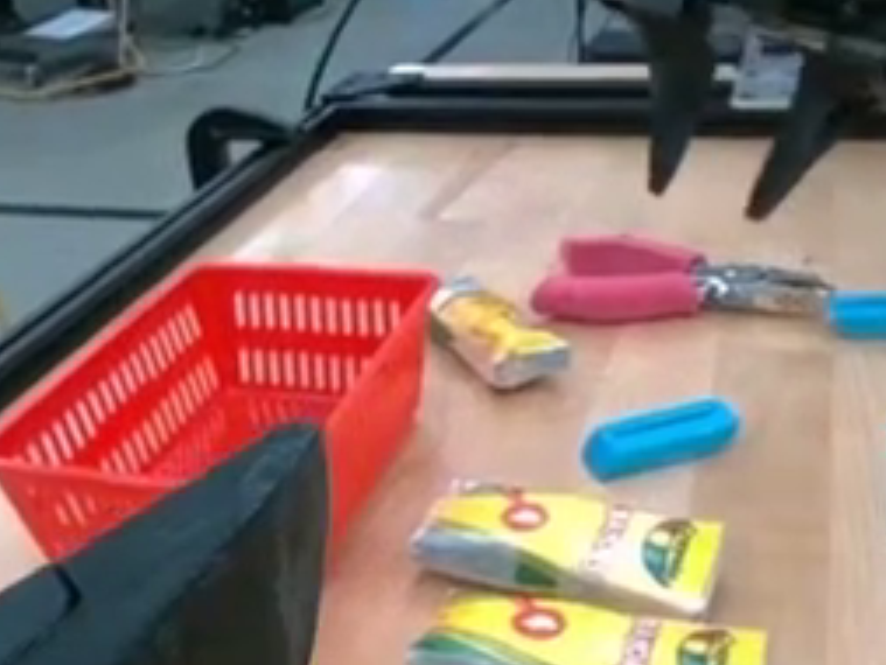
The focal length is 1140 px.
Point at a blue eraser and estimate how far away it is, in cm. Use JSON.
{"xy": [663, 439], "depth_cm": 41.5}
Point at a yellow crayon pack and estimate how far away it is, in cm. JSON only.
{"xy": [523, 656], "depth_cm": 30.4}
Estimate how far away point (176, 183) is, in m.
3.289
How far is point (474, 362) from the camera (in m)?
0.480
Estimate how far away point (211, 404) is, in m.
0.461
